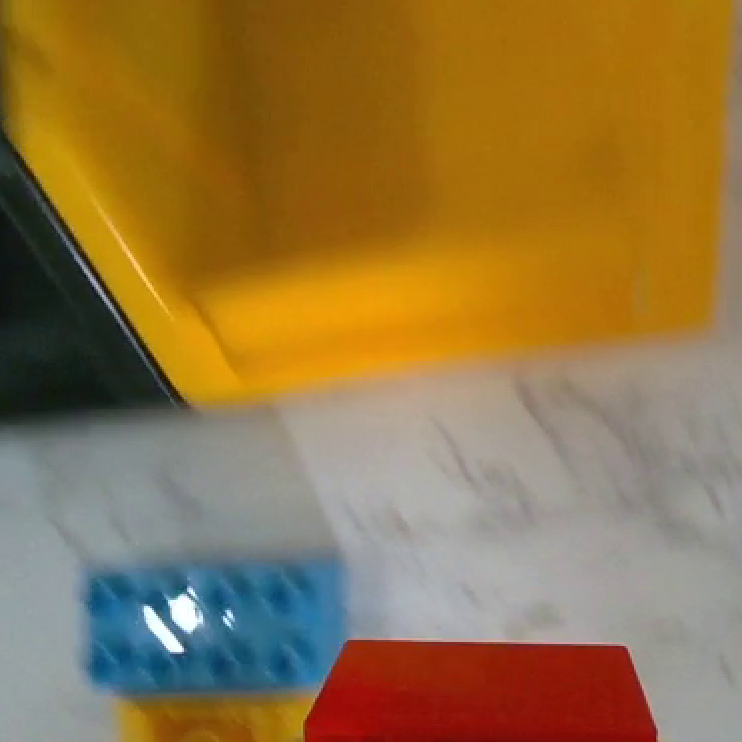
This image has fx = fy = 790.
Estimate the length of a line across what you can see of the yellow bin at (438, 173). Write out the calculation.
Physical size ≈ 13.2 cm
Edge pixels: (5, 198), (720, 198)
Size in pixels = 720 - 5 = 715 px
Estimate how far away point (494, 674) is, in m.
0.078
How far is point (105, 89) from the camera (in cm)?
14.8
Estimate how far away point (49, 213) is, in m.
0.146
